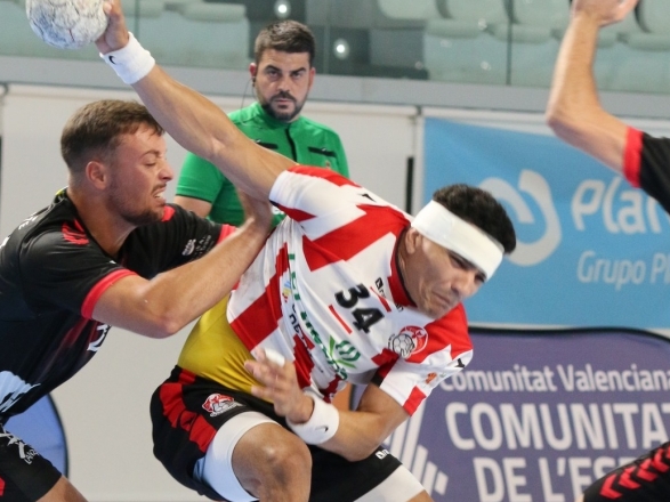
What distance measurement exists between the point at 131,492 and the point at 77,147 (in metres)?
4.94

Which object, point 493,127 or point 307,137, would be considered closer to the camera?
point 307,137

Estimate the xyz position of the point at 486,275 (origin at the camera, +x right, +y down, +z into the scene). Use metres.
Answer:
(0.47, 0.08, 7.06)

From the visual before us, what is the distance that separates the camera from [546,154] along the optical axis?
13.2 metres

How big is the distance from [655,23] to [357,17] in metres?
2.22

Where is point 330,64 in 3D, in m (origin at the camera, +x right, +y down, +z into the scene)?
(-0.03, -1.09, 13.38)

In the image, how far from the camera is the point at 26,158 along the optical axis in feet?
38.6

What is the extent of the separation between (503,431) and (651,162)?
7016 millimetres

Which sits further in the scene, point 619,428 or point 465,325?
point 619,428

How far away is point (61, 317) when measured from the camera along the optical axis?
7.39m

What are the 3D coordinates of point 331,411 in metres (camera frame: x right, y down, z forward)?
(-0.01, 0.49, 7.01)

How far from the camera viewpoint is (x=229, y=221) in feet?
33.2

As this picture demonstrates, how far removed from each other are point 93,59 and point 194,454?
228 inches

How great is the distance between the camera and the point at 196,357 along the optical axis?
756 centimetres

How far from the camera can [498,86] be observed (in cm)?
1388

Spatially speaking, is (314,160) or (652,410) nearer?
(314,160)

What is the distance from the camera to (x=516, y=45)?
14150mm

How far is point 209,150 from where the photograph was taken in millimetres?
7015

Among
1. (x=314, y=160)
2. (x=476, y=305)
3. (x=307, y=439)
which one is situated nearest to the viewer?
(x=307, y=439)

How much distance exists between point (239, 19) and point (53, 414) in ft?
9.10

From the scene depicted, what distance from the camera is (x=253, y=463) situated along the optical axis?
675cm

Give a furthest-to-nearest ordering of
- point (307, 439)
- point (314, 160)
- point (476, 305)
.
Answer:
point (476, 305) → point (314, 160) → point (307, 439)

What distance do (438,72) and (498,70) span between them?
0.41 metres
